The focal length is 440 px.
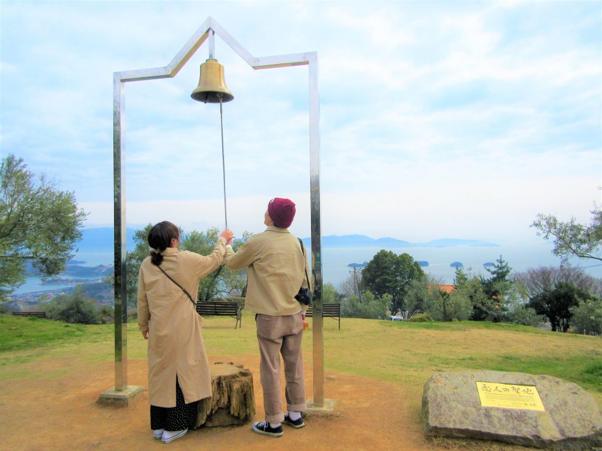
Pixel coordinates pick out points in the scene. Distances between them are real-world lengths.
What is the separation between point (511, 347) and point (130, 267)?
47.9 ft

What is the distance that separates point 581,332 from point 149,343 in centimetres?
1451

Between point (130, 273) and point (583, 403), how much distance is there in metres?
17.0

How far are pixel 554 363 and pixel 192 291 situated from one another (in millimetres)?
6032

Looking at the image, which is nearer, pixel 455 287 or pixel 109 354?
pixel 109 354

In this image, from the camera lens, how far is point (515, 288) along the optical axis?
17.5m

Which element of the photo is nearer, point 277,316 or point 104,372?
point 277,316

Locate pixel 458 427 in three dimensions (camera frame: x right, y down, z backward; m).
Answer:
(1.23, 1.58, -3.44)

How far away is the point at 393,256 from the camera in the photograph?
30641mm

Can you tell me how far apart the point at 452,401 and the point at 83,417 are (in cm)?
335

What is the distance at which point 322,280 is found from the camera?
4047mm

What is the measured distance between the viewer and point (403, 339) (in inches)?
350

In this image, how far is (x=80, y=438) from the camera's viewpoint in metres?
3.66

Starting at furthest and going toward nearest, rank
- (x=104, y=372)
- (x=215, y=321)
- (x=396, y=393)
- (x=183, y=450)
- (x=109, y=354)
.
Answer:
(x=215, y=321) > (x=109, y=354) > (x=104, y=372) > (x=396, y=393) > (x=183, y=450)

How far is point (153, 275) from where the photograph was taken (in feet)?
11.4

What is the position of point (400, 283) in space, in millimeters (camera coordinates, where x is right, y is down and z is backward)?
(6723, 3930, -29812)

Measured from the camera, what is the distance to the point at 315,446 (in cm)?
340

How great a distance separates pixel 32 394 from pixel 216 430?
2636mm

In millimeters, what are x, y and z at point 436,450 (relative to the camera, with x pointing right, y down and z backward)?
(1036, 1723, -3357)

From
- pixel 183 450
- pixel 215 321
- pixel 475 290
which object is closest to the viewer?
pixel 183 450

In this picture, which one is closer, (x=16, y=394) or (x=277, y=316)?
(x=277, y=316)

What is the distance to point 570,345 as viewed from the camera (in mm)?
8242

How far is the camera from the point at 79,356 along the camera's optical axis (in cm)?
702
